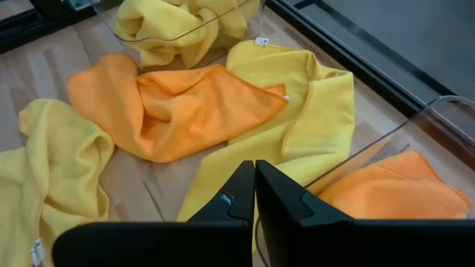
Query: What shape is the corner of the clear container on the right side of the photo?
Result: Rounded
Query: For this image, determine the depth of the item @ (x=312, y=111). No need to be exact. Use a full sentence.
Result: The range from the camera to the item @ (x=312, y=111) is 0.32 meters.
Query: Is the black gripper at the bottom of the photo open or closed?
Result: Closed, or nearly so
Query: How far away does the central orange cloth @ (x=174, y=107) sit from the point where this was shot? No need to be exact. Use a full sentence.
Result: In camera coordinates, the central orange cloth @ (x=174, y=107) has a depth of 0.32 meters.
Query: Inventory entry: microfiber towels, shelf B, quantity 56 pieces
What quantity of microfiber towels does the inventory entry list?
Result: 56 pieces
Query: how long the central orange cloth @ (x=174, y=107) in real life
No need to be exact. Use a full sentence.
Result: The longest side of the central orange cloth @ (x=174, y=107) is approximately 0.29 meters.
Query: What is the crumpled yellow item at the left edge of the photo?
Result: A cloth
